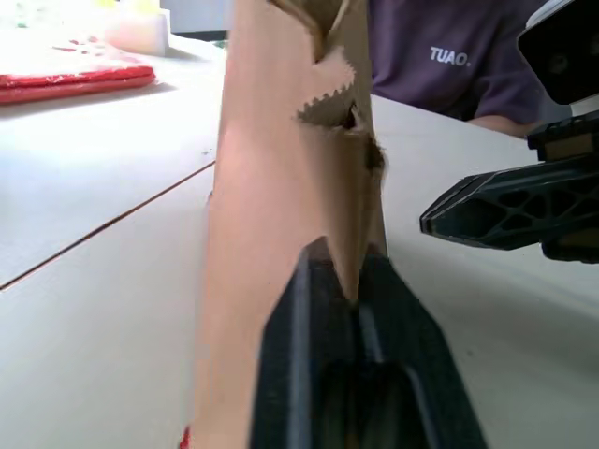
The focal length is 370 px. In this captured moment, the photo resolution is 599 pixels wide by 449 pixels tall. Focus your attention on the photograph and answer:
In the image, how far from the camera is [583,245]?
15.1 cm

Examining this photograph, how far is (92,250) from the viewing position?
0.221m

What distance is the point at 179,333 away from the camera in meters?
0.184

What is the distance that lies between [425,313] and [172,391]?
0.134 meters

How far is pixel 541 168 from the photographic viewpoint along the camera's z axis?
0.450 ft

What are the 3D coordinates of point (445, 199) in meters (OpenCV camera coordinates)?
(0.057, -0.010, 0.142)

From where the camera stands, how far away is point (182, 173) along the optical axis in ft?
1.030

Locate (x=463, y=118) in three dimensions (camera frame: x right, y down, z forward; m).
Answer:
(0.377, -0.247, 0.842)

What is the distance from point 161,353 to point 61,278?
0.077 meters

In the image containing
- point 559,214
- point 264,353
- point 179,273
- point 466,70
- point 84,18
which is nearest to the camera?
point 264,353

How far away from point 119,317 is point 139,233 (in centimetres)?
7.0

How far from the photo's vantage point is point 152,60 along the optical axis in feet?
1.884

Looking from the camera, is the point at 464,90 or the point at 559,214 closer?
the point at 559,214

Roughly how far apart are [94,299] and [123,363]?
0.147 ft

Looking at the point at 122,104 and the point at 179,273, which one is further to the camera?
the point at 122,104

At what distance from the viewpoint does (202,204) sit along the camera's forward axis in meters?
0.279

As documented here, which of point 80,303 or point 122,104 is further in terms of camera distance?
point 122,104

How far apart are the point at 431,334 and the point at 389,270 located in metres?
0.013

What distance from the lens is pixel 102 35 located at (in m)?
0.551

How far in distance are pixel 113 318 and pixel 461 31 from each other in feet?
2.625

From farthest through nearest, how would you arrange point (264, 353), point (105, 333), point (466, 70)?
point (466, 70)
point (105, 333)
point (264, 353)

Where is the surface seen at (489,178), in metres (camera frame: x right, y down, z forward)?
(0.070, -0.018, 0.136)

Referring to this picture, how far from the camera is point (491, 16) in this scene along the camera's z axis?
689 millimetres
